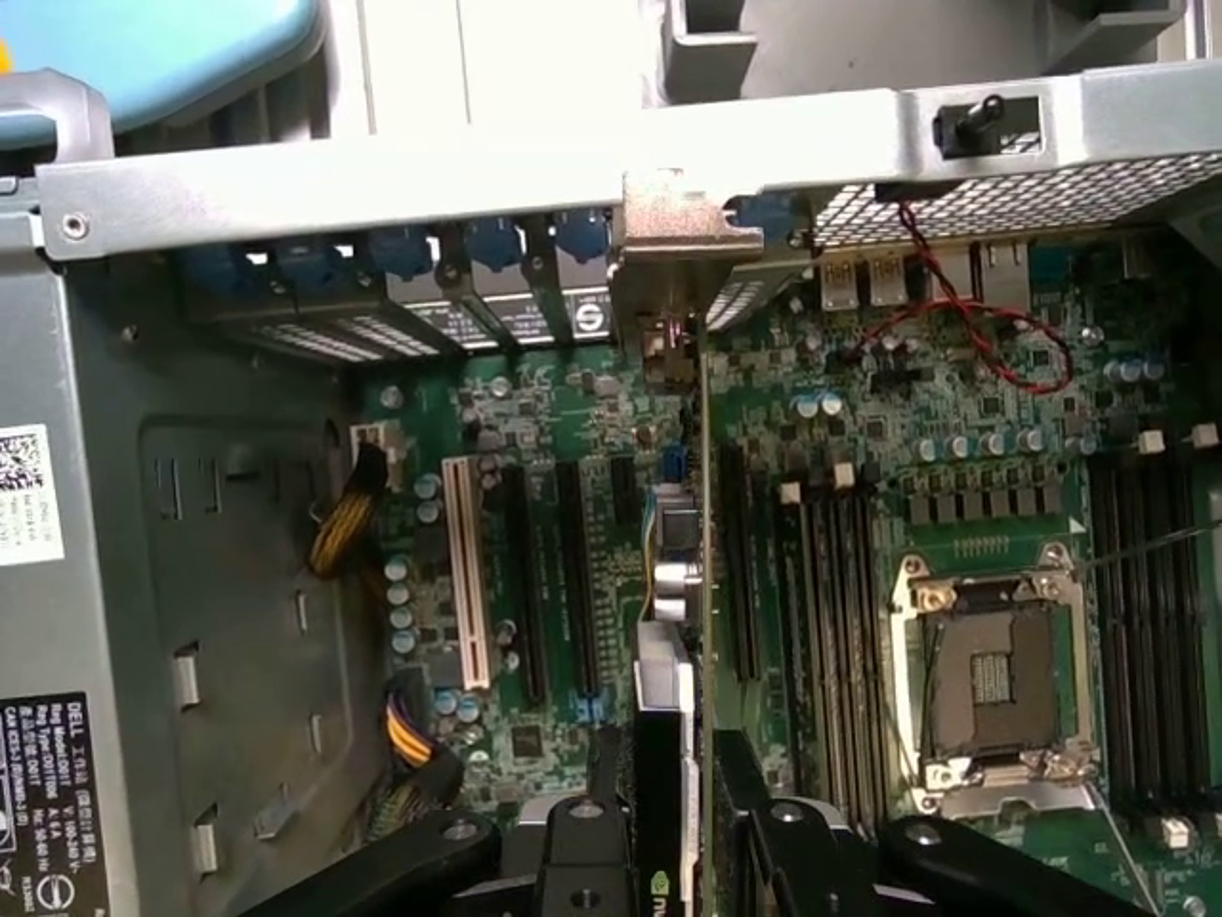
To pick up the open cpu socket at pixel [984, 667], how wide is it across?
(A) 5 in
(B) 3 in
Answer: B
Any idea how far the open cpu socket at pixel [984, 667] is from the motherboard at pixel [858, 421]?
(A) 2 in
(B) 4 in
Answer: B
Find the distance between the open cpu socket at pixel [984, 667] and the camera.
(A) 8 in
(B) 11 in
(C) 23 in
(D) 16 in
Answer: B
